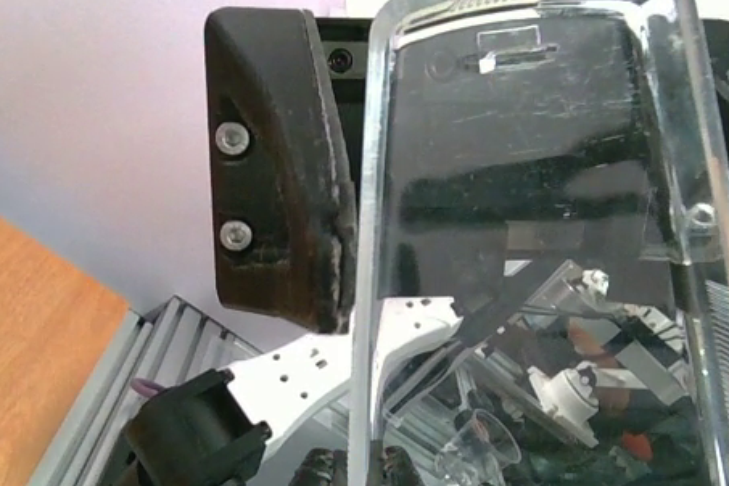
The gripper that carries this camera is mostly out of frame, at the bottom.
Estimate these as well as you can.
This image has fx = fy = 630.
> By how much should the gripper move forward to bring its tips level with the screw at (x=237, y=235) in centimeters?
5.2
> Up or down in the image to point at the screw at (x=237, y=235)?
up
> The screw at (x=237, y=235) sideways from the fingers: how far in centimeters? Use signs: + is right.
-2.6
